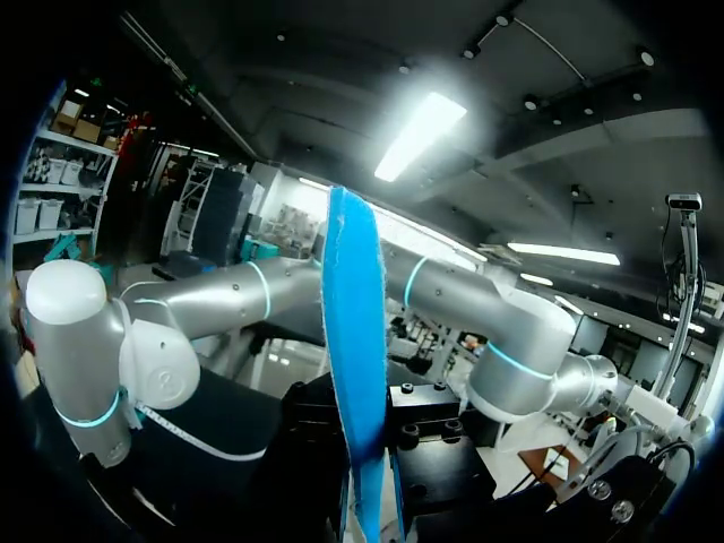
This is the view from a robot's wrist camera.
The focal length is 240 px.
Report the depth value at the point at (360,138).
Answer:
~3.28 m
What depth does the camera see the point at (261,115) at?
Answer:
~3.28 m
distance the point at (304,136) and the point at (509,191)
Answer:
~3.59 m
